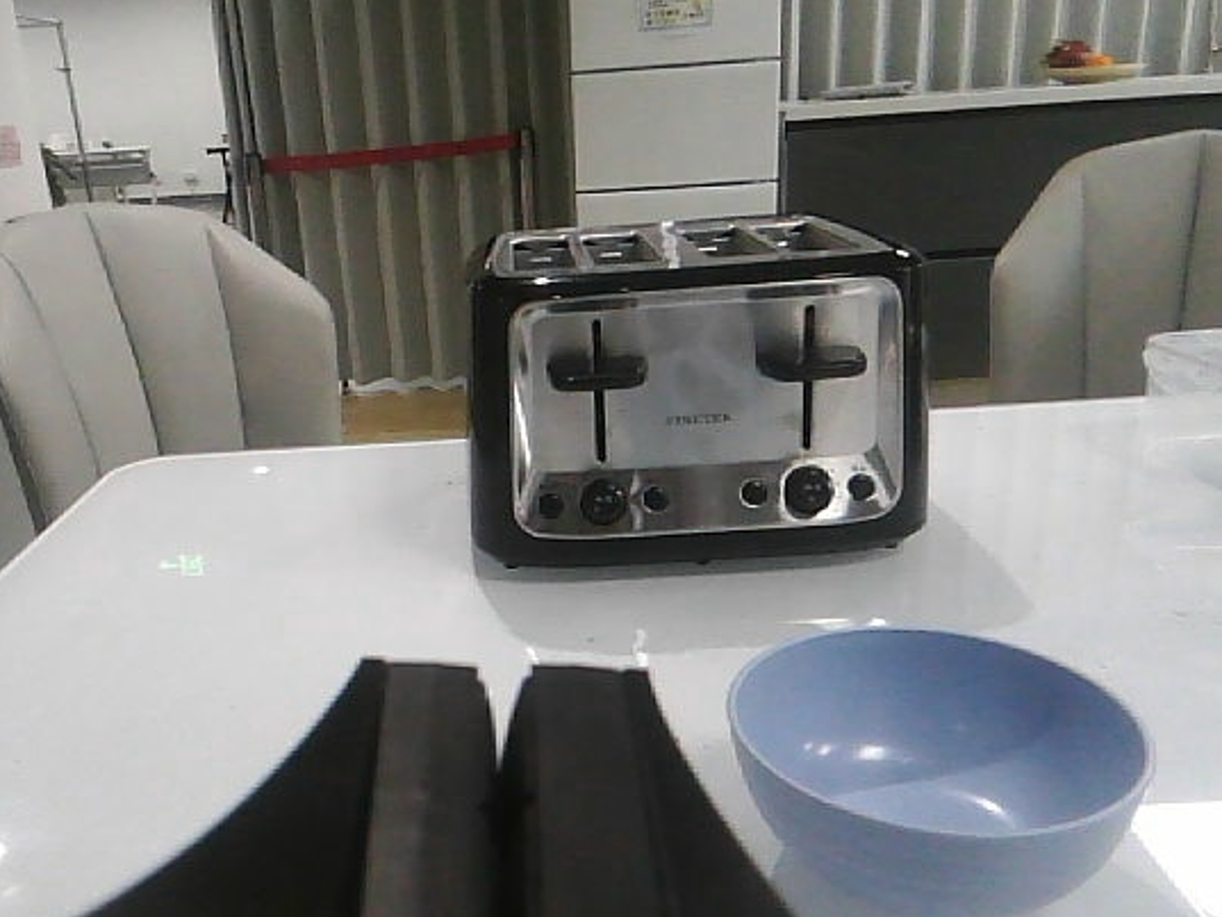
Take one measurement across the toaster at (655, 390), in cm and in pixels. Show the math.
Actual size ≈ 25.0 cm
Edge pixels: (468, 400), (923, 378)
Size in the image = √((923 − 468)² + (400 − 378)²) = 456 px
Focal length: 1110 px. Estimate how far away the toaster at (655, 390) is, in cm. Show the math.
Distance from the camera = focal length × actual size / size in the image = 1110 × 25.0 / 456 = 60.9 cm
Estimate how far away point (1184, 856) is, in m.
0.388
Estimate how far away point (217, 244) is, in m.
1.627
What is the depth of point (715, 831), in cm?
8.7
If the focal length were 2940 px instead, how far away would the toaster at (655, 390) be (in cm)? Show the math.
Distance from the camera = focal length × actual size / size in the image = 2940 × 25.0 / 456 = 161.2 cm
